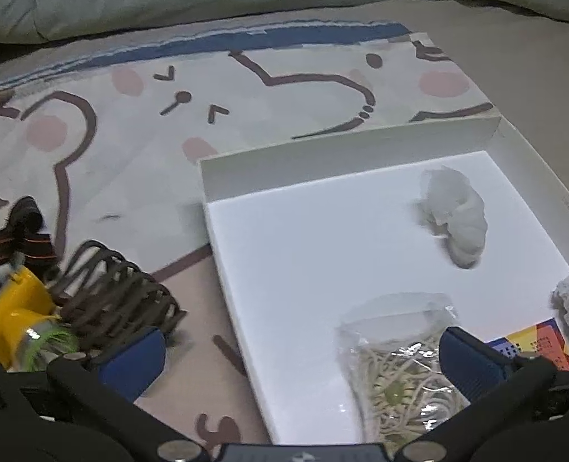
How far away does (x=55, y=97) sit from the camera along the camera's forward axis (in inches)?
15.55

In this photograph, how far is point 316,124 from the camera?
1.413 ft

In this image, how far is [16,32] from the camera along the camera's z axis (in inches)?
18.85

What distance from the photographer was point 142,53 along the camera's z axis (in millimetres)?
453

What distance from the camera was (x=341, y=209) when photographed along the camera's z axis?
14.13 inches

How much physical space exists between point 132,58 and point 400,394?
447 millimetres

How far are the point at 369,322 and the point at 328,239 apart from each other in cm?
7.9

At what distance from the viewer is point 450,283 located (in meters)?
0.319

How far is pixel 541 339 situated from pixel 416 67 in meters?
0.377

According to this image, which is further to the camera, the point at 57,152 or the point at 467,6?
the point at 467,6

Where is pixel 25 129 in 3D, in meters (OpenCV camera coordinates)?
(-0.280, -0.109, 0.377)

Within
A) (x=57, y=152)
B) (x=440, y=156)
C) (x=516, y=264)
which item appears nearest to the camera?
(x=516, y=264)

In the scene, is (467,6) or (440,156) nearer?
(440,156)

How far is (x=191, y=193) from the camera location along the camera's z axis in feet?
1.186

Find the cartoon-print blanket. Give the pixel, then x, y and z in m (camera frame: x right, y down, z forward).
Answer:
(79, 117), at (-0.215, -0.119, 0.388)

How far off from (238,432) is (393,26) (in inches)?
23.87

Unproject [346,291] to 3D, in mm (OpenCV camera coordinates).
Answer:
(47, 46, 311)

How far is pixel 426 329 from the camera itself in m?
0.292
